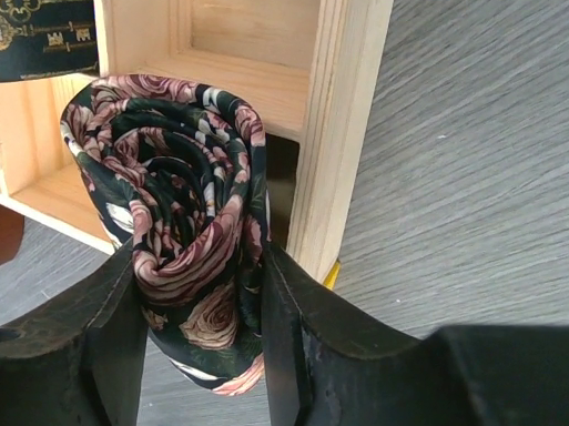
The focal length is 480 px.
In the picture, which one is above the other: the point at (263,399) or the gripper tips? the gripper tips
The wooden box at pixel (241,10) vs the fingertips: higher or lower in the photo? higher
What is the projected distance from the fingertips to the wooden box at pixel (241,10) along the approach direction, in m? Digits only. 0.092
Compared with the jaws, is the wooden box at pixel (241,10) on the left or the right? right
